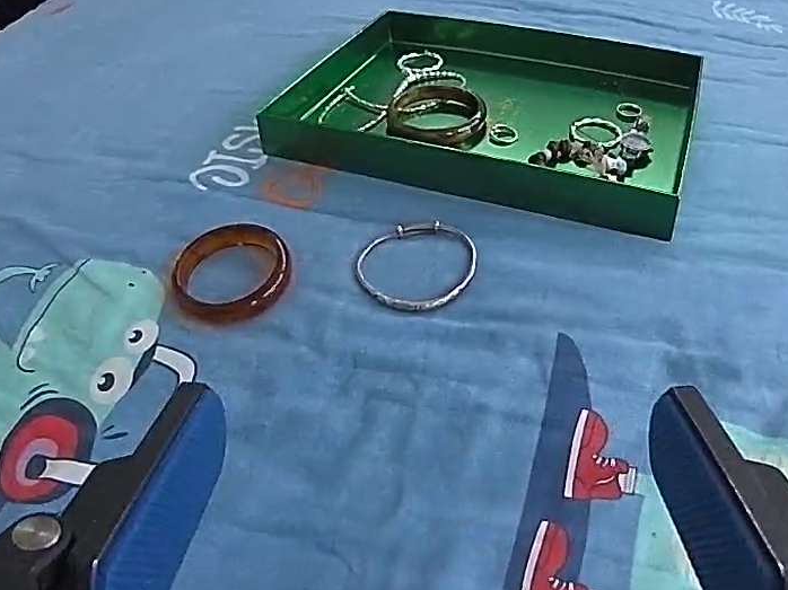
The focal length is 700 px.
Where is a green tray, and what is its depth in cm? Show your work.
Pixel: (536, 81)
Endpoints: (308, 70), (686, 149)
Span in the image = √((686 - 308)² + (149 - 70)²) = 386 px
Actual span ≈ 30.8 cm
Depth = focal length · actual span / span in the image = 700 · 30.8 / 386 = 55.9 cm
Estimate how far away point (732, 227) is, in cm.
42.4
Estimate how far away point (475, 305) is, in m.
0.381
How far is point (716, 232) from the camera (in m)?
0.419
